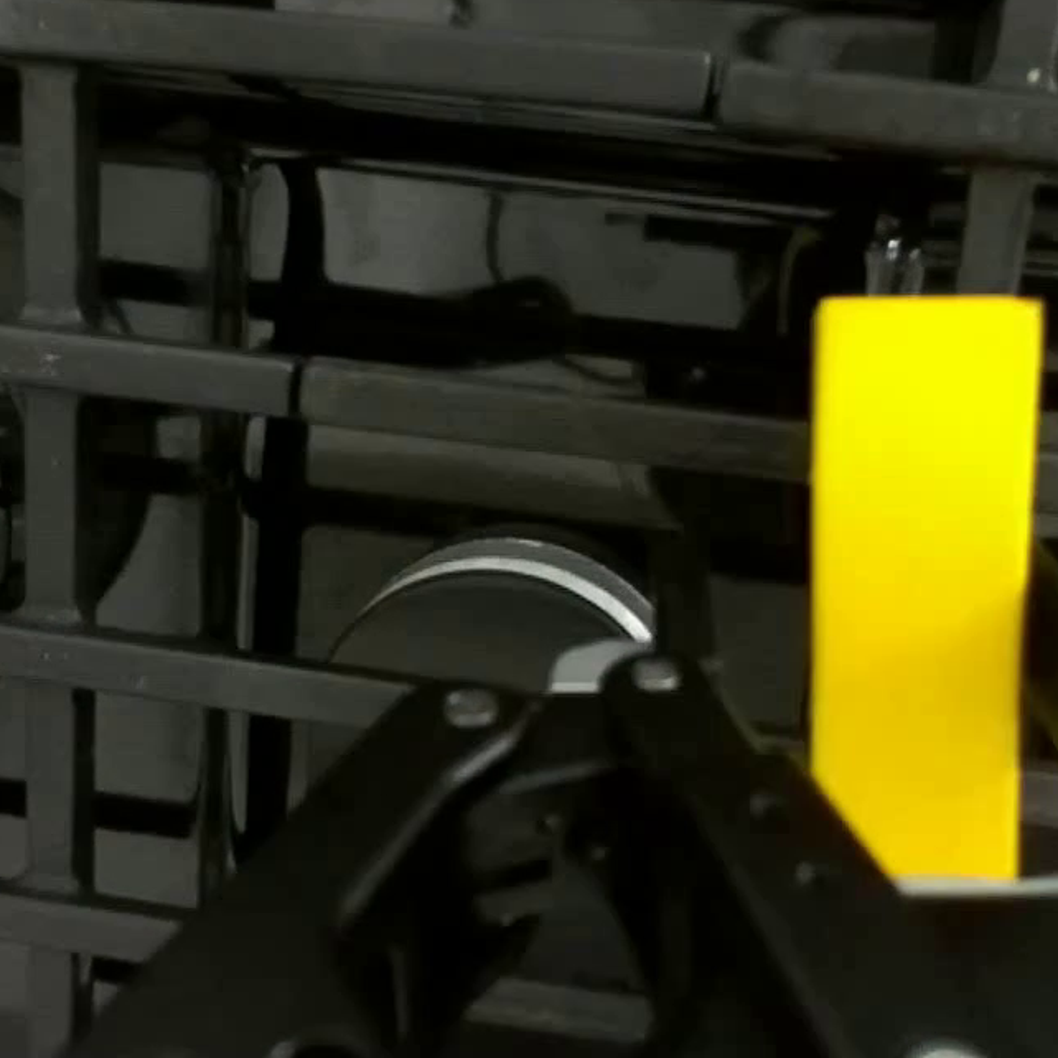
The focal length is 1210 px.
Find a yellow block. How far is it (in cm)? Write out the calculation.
Location: (926, 360)
Edges: (813, 582), (1025, 591)
Apparent size = sqrt((1025 - 813)^2 + (591 - 582)^2) = 212 px
Physical size ≈ 2.8 cm
Depth = focal length * physical size / apparent size = 1210 * 2.8 / 212 = 16.0 cm
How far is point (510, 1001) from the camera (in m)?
0.207
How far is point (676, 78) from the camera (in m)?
0.176
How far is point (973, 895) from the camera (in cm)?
9.5
